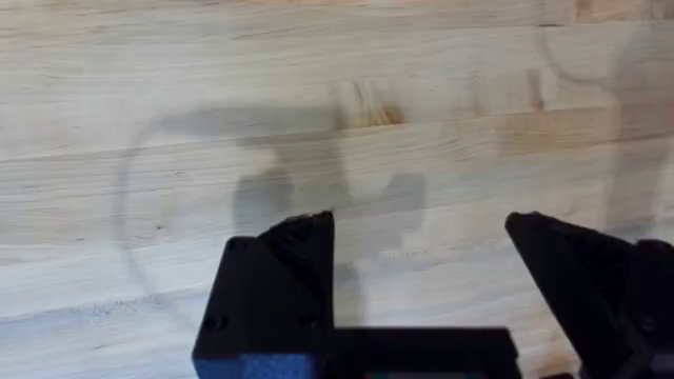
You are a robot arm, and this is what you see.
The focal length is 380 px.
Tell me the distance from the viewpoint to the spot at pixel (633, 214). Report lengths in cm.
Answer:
approx. 46.4 cm
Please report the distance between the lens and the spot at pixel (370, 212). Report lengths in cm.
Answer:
approx. 39.9 cm
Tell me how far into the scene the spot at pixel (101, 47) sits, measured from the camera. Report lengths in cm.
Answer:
approx. 33.5 cm
